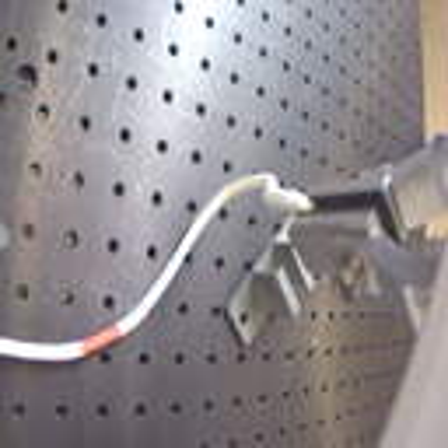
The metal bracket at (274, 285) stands three centimetres high.
